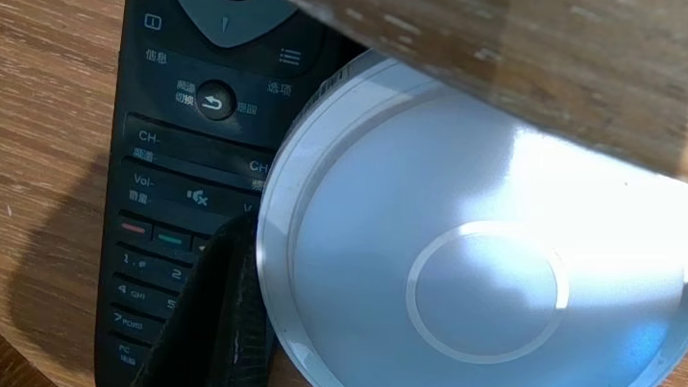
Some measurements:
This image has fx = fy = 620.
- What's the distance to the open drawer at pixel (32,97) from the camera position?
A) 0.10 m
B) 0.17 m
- B) 0.17 m
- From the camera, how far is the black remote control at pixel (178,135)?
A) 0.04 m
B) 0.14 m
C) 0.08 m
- B) 0.14 m
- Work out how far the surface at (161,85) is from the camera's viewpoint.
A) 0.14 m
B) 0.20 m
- A) 0.14 m
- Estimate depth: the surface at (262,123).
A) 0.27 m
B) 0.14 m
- B) 0.14 m
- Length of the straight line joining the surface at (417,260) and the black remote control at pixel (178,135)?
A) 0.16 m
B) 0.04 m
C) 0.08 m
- C) 0.08 m
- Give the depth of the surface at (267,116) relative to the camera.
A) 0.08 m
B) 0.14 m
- B) 0.14 m
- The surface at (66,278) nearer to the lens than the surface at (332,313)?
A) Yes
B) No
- B) No
